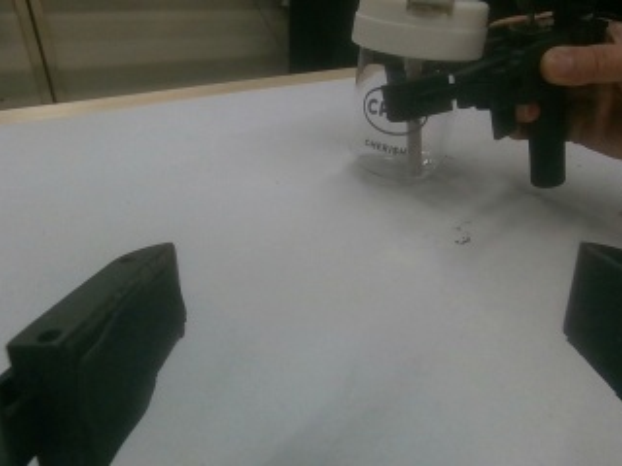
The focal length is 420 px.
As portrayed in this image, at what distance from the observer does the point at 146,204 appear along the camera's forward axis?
26.3 centimetres

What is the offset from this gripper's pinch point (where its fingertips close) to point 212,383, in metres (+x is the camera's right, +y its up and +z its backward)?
(-0.052, -0.050, -0.049)

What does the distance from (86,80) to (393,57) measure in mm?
1429

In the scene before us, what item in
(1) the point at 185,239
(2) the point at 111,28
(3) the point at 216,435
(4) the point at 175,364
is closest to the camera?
(3) the point at 216,435

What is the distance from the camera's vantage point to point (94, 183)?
0.281 metres

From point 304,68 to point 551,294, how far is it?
1.592 metres

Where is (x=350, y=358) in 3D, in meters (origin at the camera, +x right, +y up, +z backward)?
(0.017, -0.052, -0.175)

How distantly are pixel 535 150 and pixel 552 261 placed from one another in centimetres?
8.6

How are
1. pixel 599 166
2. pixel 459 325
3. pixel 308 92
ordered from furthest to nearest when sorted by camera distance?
pixel 308 92
pixel 599 166
pixel 459 325

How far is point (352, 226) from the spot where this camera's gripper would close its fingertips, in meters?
0.147

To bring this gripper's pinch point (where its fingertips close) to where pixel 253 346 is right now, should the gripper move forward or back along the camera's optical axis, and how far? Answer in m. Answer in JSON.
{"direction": "forward", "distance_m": 0.065}

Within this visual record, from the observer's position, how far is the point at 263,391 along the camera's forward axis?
16.0cm

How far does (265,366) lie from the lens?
0.170 m

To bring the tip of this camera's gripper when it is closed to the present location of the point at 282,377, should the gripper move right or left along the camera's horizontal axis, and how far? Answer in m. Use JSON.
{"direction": "left", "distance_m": 0.026}

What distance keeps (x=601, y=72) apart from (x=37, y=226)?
1.034ft

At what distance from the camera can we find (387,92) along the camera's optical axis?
250 millimetres

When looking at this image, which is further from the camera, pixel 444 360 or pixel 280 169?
pixel 280 169

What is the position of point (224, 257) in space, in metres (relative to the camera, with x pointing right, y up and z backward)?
(-0.045, -0.013, -0.226)

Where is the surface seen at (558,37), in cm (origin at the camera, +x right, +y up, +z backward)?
(13.5, 10.6, -22.1)

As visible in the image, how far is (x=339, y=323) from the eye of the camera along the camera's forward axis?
192 mm

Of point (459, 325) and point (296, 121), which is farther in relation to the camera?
point (296, 121)

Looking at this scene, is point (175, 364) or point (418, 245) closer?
point (175, 364)

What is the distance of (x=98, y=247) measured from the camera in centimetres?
22.6

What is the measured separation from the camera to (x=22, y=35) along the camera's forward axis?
1.202 m

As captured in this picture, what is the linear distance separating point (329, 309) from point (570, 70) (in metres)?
0.177

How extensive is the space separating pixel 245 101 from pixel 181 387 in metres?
0.336

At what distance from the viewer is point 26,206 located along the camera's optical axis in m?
0.254
